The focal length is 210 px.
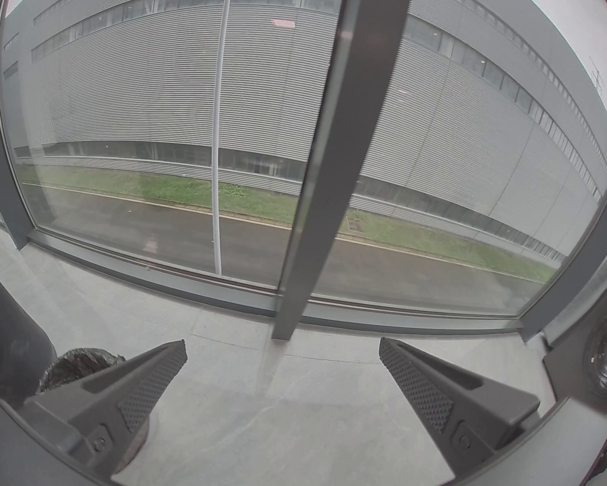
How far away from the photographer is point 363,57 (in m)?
0.20

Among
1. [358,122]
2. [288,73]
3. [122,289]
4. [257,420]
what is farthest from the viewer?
[122,289]

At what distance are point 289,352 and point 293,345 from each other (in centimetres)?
3.1

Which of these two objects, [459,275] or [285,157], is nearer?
[285,157]

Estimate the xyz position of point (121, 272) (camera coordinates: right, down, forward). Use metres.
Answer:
(-0.692, 0.117, 0.610)

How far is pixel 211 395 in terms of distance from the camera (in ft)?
1.52

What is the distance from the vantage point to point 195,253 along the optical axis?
0.65 metres

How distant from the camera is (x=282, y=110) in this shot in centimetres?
39.2

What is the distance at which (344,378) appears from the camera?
23.42 inches

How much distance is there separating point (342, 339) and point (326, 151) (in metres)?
0.64

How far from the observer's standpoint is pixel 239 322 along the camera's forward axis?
66.2cm

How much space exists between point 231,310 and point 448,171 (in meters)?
0.78

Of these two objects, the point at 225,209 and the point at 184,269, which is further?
the point at 184,269

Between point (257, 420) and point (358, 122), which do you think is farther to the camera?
point (257, 420)

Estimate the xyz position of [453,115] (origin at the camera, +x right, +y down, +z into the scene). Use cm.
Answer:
(34.5, -27.9, 36.5)

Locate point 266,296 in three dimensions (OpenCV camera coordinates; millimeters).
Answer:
(-128, 192, 718)

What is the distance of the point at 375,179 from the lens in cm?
47.4

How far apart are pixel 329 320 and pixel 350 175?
549mm

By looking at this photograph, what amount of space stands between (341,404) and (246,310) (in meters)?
0.43

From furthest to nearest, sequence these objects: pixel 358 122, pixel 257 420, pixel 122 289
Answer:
1. pixel 122 289
2. pixel 257 420
3. pixel 358 122

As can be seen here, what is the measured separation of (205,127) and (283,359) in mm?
686

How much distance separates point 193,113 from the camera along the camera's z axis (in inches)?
15.06

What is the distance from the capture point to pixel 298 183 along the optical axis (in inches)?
19.69
